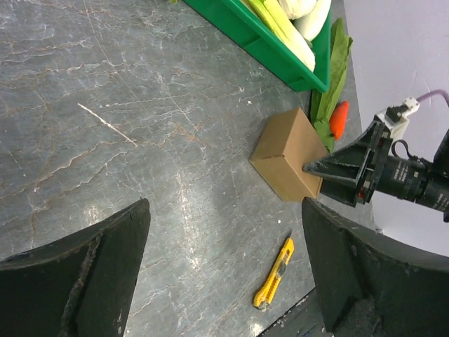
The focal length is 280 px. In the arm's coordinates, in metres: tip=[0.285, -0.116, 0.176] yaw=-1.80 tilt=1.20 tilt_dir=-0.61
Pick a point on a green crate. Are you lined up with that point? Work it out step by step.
Green crate: at (229, 15)
Going straight down, the gripper lands at: (107, 212)
Offset right in the image ≈ 0.125 m
Offset up in the image ≈ 0.260 m
Image right, in the arm's axes = (cos(yaw), sin(yaw)) = (cos(-1.80), sin(-1.80)) = (-0.227, -0.974)
Image up, in the arm's axes = (-sin(yaw), cos(yaw)) = (0.974, -0.227)
Move = offset right × image right + offset up × image up = 0.125 × (-0.227, -0.974) + 0.260 × (0.974, -0.227) = (0.225, -0.181) m
Goal = tip + move = (0.285, -0.116) + (0.225, -0.181) = (0.510, -0.297) m
Length of the move = √(0.225² + (-0.181)²) = 0.289 m
Lined up (within 0.02 m)? 0.289 ≥ 0.02, so no
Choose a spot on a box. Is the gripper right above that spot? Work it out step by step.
Box: at (289, 144)
Going straight down, the gripper lands at: (107, 212)
Offset right in the image ≈ 0.228 m
Offset up in the image ≈ 0.098 m
Image right, in the arm's axes = (cos(yaw), sin(yaw)) = (cos(-1.80), sin(-1.80)) = (-0.227, -0.974)
Image up, in the arm's axes = (-sin(yaw), cos(yaw)) = (0.974, -0.227)
Move = offset right × image right + offset up × image up = 0.228 × (-0.227, -0.974) + 0.098 × (0.974, -0.227) = (0.044, -0.244) m
Goal = tip + move = (0.285, -0.116) + (0.044, -0.244) = (0.329, -0.360) m
Length of the move = √(0.044² + (-0.244)²) = 0.248 m
Lined up (within 0.02 m)? 0.248 ≥ 0.02, so no
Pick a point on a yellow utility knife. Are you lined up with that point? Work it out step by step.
Yellow utility knife: at (264, 298)
Going straight down, the gripper lands at: (107, 212)
Offset right in the image ≈ 0.232 m
Offset up in the image ≈ -0.123 m
Image right, in the arm's axes = (cos(yaw), sin(yaw)) = (cos(-1.80), sin(-1.80)) = (-0.227, -0.974)
Image up, in the arm's axes = (-sin(yaw), cos(yaw)) = (0.974, -0.227)
Move = offset right × image right + offset up × image up = 0.232 × (-0.227, -0.974) + (-0.123) × (0.974, -0.227) = (-0.172, -0.198) m
Goal = tip + move = (0.285, -0.116) + (-0.172, -0.198) = (0.113, -0.314) m
Length of the move = √((-0.172)² + (-0.198)²) = 0.262 m
Lined up (within 0.02 m)? 0.262 ≥ 0.02, so no
